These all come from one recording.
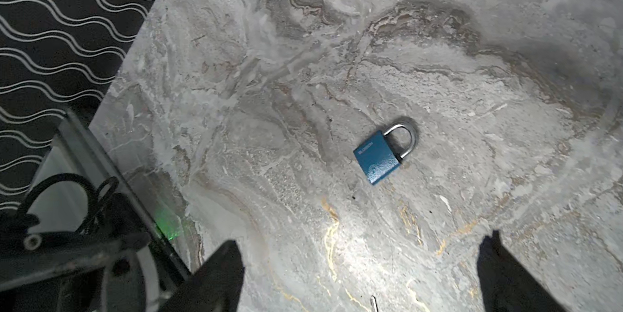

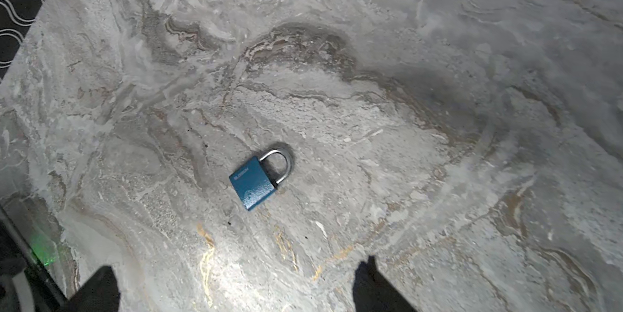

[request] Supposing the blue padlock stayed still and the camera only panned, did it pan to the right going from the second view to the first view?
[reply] no
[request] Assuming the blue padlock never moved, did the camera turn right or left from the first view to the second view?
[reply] right
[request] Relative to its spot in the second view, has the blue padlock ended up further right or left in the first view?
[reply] right
